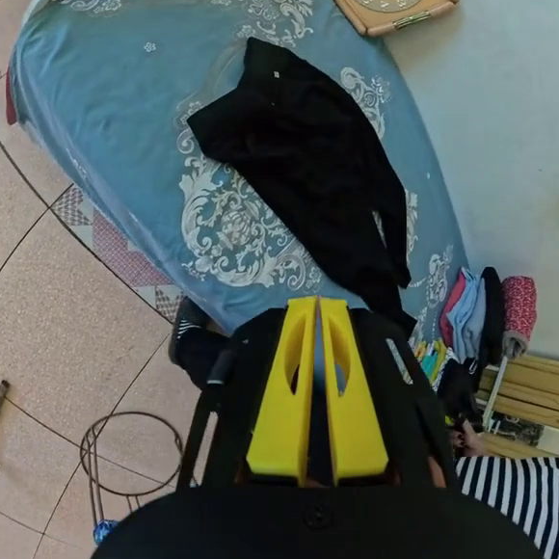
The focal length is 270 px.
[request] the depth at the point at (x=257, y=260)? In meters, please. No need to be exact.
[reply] Maybe 0.69 m.
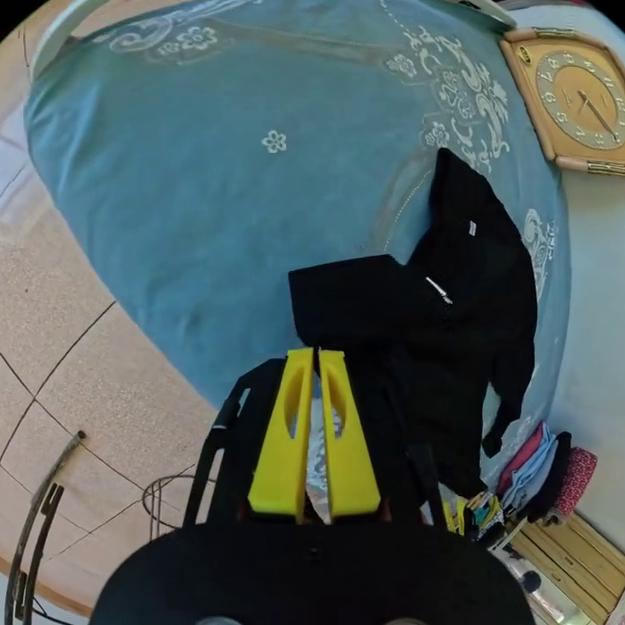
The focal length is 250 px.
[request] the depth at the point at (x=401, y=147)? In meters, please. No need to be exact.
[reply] Maybe 0.32 m.
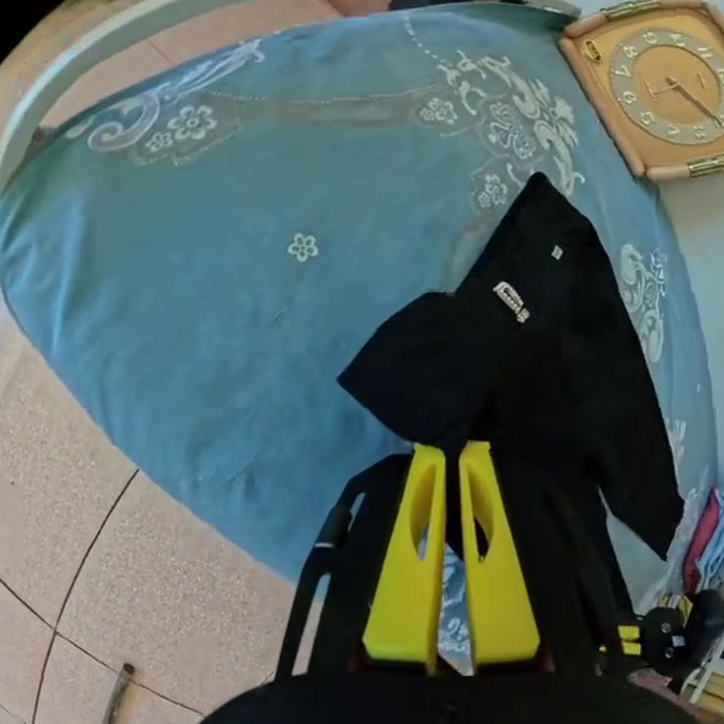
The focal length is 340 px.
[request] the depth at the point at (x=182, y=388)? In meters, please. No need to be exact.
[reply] Maybe 0.29 m.
